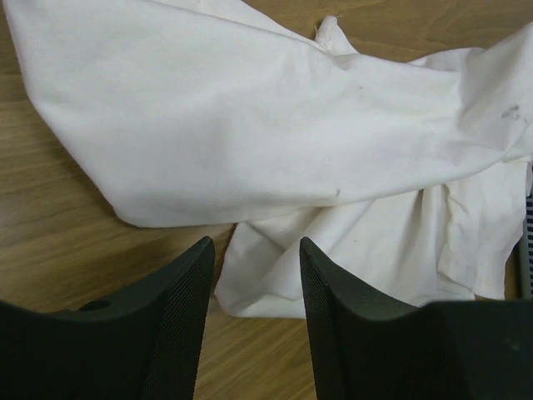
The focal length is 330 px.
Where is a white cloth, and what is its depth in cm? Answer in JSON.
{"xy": [201, 112], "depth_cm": 15.2}
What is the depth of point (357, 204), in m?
0.202
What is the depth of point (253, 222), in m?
0.193
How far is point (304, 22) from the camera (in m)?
0.214
